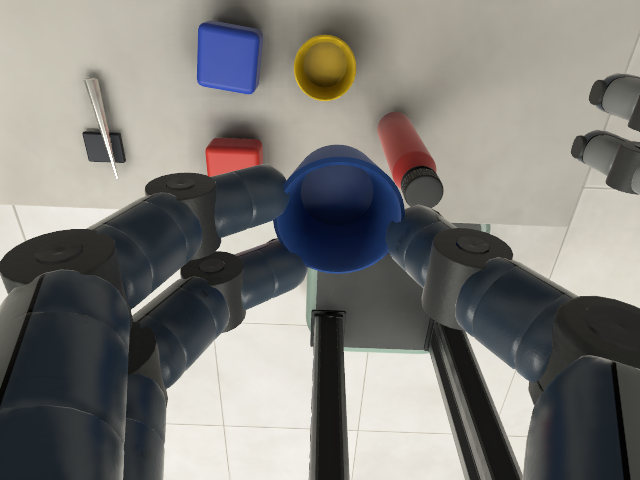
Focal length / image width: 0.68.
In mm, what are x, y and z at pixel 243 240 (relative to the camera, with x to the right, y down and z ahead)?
(-256, 2, 1473)

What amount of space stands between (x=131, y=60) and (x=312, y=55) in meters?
0.16

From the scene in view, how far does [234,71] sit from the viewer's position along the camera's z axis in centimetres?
36.4

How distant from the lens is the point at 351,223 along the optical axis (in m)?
0.14

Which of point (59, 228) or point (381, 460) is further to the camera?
point (381, 460)

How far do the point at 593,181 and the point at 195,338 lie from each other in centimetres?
153.6

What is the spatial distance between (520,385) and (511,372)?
0.299 ft

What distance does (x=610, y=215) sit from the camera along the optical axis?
1409 millimetres

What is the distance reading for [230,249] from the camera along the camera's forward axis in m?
1.49

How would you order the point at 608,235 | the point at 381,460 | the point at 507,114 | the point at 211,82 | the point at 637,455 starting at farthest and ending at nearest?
the point at 381,460 → the point at 608,235 → the point at 507,114 → the point at 211,82 → the point at 637,455

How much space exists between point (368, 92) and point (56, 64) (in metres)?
0.28

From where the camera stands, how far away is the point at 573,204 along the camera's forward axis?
458 mm

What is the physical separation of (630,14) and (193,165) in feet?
1.35

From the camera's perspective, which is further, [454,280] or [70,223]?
[70,223]

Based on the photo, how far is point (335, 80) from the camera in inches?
15.36

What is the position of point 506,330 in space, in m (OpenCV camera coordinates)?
(0.038, 0.018, 0.089)

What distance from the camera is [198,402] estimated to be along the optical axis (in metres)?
1.88

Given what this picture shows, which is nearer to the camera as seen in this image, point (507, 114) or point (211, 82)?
point (211, 82)

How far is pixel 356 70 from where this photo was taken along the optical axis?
39.4 cm

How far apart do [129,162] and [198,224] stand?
387mm

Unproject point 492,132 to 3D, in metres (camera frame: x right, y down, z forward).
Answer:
(0.165, -0.103, 0.421)

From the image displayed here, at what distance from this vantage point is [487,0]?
0.36 metres

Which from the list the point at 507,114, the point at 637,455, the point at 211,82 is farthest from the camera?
the point at 507,114
